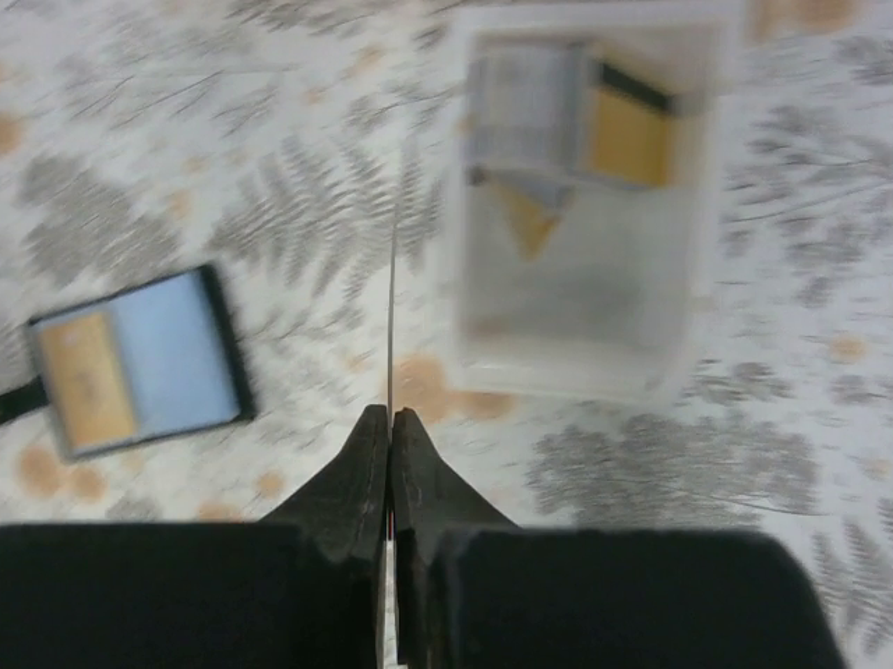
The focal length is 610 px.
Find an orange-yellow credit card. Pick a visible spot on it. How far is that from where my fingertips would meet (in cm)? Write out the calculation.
Where the fingertips would meet: at (391, 415), depth ~ 14.9 cm
Orange-yellow credit card: at (78, 351), depth ~ 40.5 cm
Forward = object depth - fingertip depth = 40.5 - 14.9 = 25.6 cm
Right of the fingertips ~ -21.3 cm
Down from the fingertips ~ -1.1 cm
Distance = sqrt(forward**2 + right**2 + down**2) = sqrt(25.6**2 + (-21.3)**2 + (-1.1)**2) = 33.3 cm
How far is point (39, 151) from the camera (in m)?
0.401
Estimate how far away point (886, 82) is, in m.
0.295
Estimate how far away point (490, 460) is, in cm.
36.4
